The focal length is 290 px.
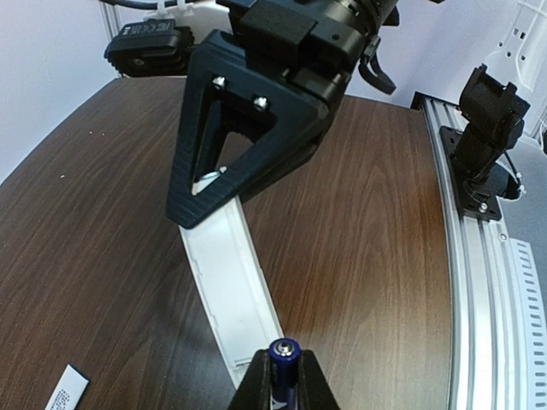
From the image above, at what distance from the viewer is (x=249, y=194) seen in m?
0.15

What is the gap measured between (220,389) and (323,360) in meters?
0.09

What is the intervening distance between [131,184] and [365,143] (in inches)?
13.10

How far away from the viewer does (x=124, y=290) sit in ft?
0.82

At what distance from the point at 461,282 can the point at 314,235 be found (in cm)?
17.0

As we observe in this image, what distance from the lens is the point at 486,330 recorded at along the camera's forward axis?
223mm

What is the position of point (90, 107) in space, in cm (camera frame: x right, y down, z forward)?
(-40.5, -22.6, 49.1)

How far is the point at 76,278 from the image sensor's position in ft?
0.83

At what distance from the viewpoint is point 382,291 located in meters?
0.26

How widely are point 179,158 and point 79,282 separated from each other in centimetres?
23.5

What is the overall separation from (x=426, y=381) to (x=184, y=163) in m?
0.25

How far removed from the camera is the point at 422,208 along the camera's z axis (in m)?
0.33

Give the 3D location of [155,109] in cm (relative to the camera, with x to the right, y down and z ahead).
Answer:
(-22.7, -18.7, 46.3)

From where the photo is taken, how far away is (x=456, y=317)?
23.6 centimetres

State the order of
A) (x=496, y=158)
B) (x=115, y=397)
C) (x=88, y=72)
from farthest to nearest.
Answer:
1. (x=88, y=72)
2. (x=496, y=158)
3. (x=115, y=397)

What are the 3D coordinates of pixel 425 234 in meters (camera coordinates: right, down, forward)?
(0.165, 0.024, 0.300)

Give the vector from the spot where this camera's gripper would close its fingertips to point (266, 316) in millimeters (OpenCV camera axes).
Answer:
(-8, -7, 31)

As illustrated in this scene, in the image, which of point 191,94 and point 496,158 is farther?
point 496,158

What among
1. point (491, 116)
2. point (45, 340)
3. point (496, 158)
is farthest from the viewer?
point (496, 158)

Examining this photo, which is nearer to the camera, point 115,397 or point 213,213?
point 213,213

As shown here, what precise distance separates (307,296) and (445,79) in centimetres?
51.6

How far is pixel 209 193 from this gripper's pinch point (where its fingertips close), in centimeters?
7.4

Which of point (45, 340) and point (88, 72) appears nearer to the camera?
point (45, 340)

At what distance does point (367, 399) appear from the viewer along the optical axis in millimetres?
195

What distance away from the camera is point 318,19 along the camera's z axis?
0.09m

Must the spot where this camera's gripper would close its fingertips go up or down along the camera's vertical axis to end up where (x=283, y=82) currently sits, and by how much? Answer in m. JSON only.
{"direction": "up", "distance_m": 0.106}

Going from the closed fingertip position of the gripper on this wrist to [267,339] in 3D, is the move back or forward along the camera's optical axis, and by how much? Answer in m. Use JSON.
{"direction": "forward", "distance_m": 0.029}
